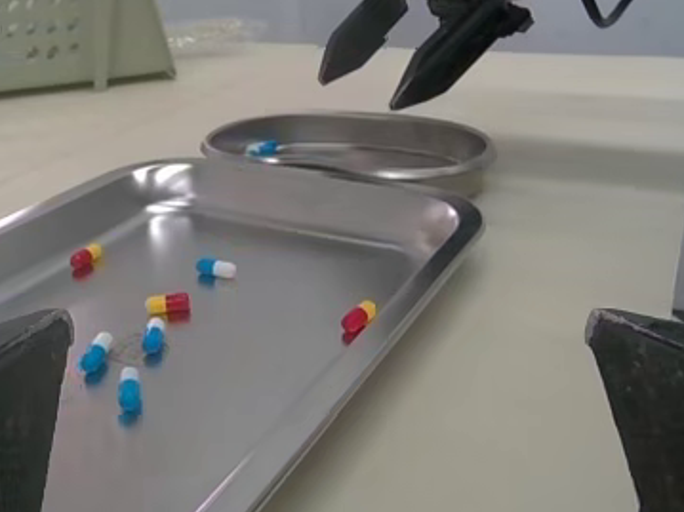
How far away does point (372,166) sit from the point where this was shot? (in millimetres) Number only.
467
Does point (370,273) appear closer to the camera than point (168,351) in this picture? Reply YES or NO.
NO
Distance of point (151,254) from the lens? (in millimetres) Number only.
361
